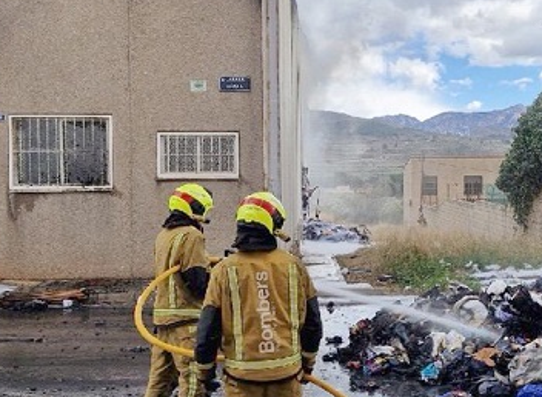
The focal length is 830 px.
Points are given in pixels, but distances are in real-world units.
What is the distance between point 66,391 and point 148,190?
6.68 m

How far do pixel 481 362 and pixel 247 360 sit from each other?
133 inches

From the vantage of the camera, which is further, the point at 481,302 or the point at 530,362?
the point at 481,302

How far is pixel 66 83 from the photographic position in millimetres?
14154

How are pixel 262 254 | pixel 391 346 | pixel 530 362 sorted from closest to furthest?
pixel 262 254 → pixel 530 362 → pixel 391 346

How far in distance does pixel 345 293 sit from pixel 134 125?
453 centimetres

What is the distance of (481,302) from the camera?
921 cm

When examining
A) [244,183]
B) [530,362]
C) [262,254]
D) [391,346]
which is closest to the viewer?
[262,254]

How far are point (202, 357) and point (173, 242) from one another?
131 cm

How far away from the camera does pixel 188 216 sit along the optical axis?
5.71 meters

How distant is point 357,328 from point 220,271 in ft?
14.7

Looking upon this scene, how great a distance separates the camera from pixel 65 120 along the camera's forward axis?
14.2m

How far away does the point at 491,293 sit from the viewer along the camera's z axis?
367 inches

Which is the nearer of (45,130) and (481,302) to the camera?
(481,302)

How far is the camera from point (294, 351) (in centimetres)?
446

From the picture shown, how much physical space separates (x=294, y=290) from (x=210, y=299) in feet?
1.46

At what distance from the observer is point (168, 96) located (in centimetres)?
1405

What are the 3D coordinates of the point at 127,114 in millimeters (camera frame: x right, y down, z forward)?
(-2279, -1362, 14065)

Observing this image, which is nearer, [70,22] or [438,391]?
[438,391]

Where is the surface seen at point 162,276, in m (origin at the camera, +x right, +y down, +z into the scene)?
(-0.68, 0.50, 5.51)

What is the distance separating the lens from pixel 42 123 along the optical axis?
46.7 feet

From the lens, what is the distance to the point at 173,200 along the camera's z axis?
5.75 metres

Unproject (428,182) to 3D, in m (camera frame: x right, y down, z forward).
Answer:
(9.38, -0.96, 48.71)
